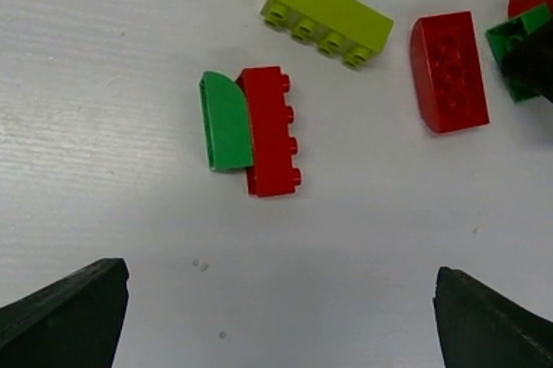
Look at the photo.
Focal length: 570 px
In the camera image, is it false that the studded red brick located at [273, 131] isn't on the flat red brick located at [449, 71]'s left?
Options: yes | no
yes
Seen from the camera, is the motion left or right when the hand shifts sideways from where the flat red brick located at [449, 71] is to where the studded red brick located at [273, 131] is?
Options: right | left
left
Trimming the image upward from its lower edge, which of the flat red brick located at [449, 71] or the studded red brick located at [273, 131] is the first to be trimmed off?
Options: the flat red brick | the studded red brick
the studded red brick
